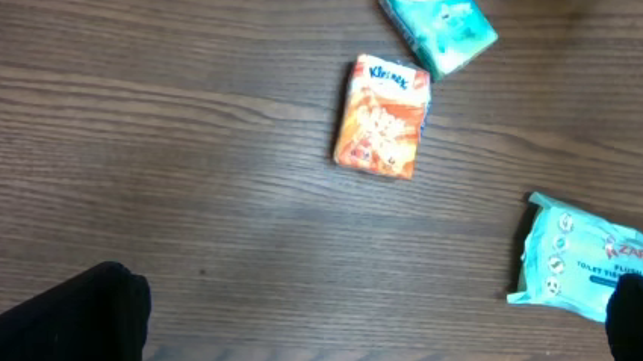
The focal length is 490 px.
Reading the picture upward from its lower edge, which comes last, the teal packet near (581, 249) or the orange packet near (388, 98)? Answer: the orange packet
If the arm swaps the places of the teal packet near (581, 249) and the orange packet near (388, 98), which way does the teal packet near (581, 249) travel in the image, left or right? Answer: left
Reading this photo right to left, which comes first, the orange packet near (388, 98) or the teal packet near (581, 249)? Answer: the teal packet
